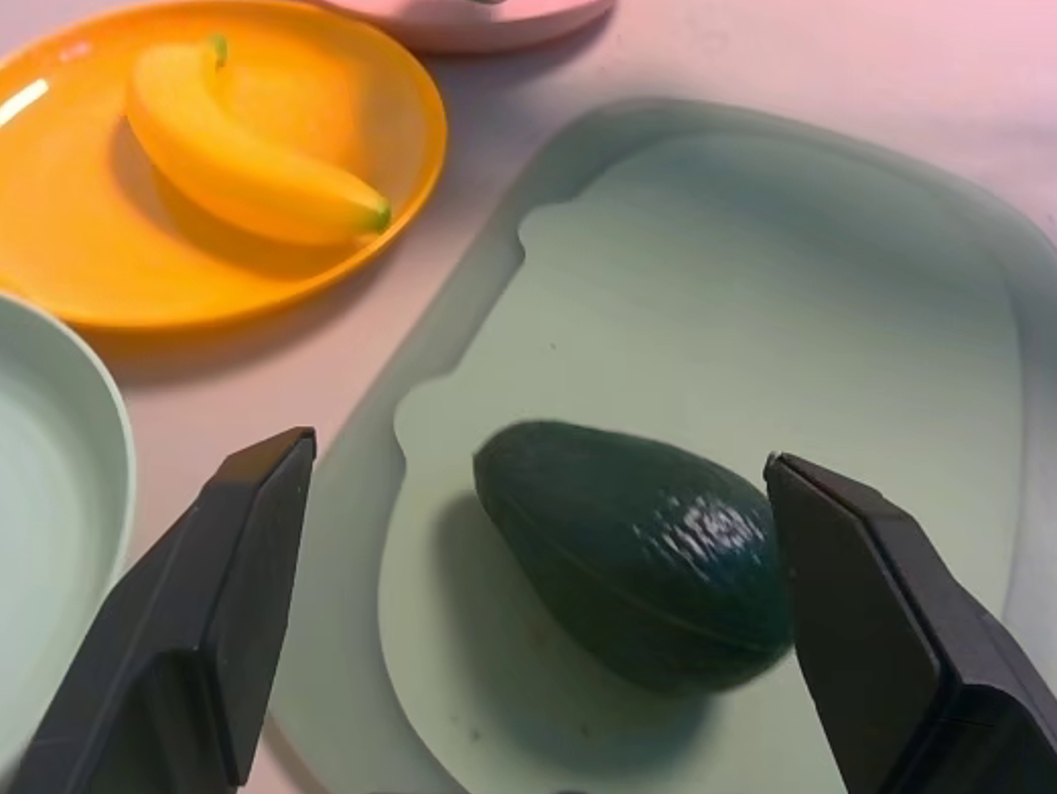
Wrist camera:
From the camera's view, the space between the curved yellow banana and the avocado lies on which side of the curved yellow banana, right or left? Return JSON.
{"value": "right"}
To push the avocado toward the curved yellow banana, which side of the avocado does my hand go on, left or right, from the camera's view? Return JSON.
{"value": "right"}
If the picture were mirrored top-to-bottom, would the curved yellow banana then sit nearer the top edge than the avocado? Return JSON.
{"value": "no"}
